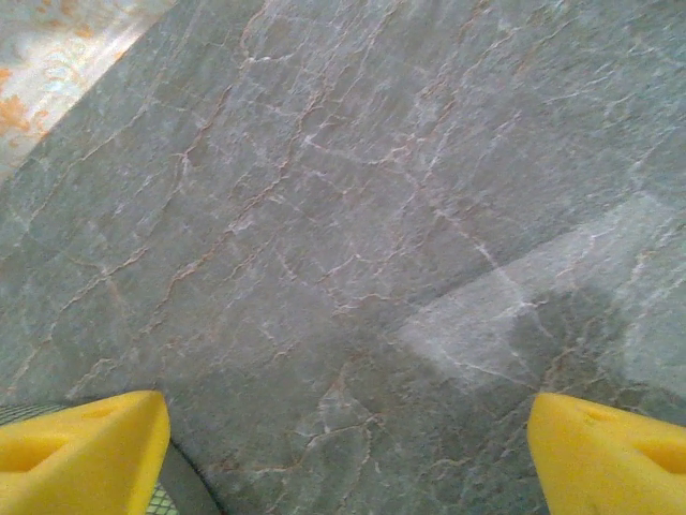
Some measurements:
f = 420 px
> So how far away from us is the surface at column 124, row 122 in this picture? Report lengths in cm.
Somewhere near 21.4 cm.
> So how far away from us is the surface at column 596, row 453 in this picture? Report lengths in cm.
Somewhere near 7.0 cm.
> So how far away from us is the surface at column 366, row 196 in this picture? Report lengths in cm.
Somewhere near 14.7 cm.
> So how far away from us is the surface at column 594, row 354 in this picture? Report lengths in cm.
Somewhere near 11.0 cm.
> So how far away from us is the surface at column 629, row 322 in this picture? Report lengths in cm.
Somewhere near 10.7 cm.
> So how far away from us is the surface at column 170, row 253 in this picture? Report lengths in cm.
Somewhere near 18.4 cm.
